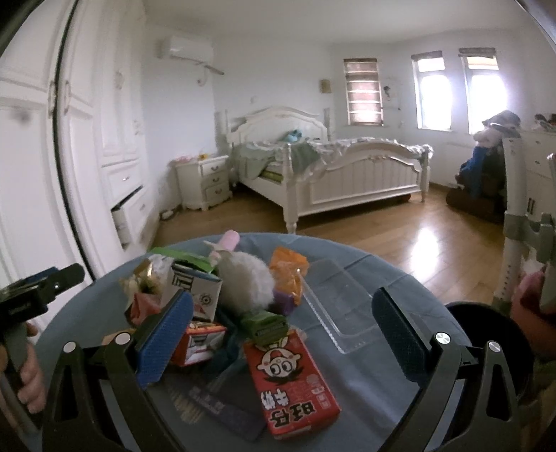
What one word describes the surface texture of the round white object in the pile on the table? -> Fluffy
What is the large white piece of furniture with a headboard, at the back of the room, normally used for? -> Sleeping
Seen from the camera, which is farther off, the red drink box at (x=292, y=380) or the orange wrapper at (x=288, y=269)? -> The orange wrapper.
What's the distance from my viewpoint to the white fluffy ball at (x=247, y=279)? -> Approx. 19 centimeters.
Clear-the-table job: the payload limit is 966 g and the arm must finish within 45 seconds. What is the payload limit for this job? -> 966 g
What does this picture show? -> A gripper's dark jaws face a pile of assorted small items on a grey table, in a room with white furniture and a wooden floor.
